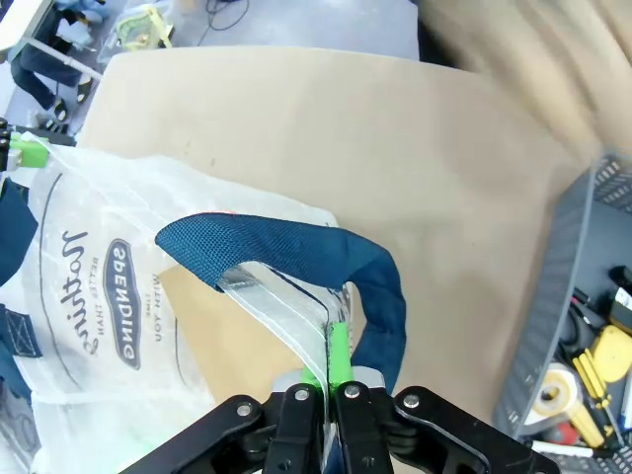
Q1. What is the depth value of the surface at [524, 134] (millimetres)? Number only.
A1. 319

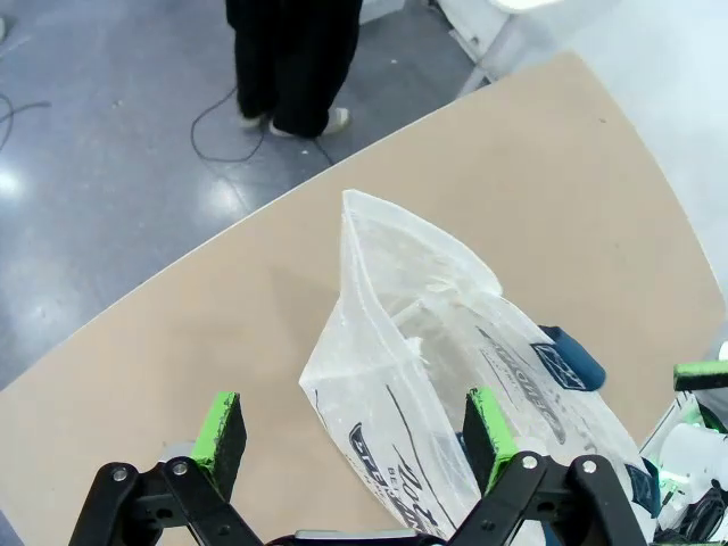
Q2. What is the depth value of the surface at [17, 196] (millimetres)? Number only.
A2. 1158

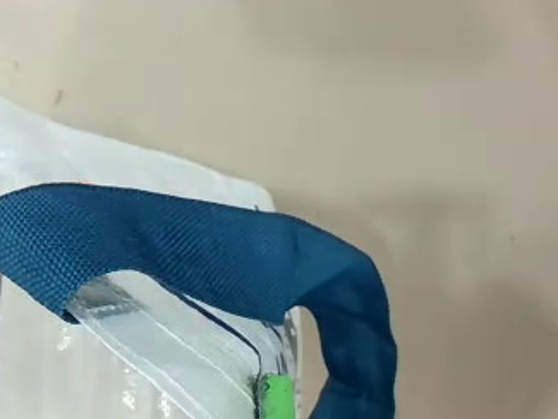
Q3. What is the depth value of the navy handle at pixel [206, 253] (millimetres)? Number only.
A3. 140

